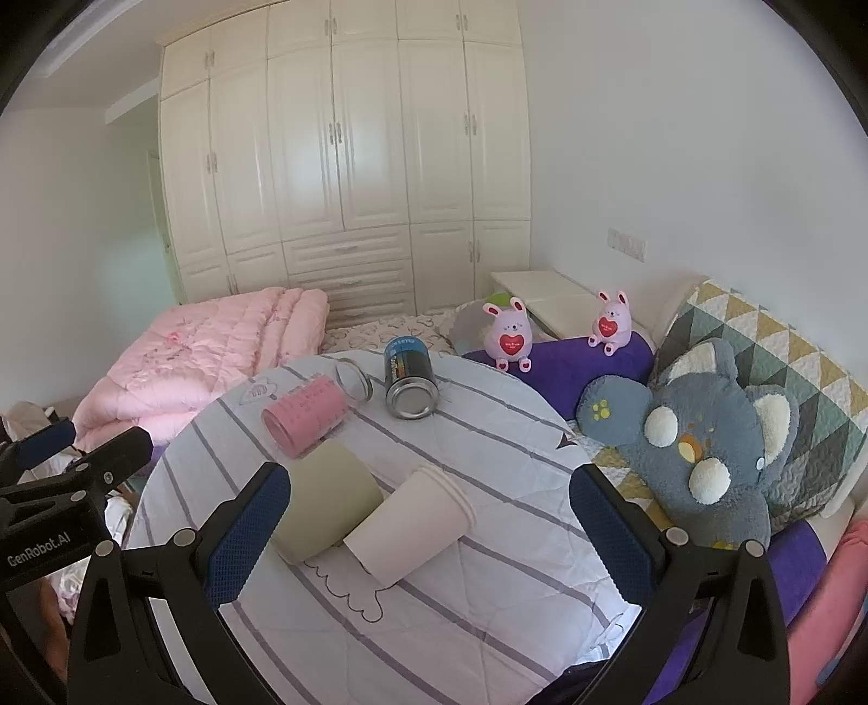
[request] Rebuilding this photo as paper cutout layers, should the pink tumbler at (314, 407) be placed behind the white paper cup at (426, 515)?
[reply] Yes
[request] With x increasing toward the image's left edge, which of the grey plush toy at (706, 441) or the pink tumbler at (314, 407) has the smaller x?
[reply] The grey plush toy
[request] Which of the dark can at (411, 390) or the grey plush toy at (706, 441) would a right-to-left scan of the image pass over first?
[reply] The grey plush toy
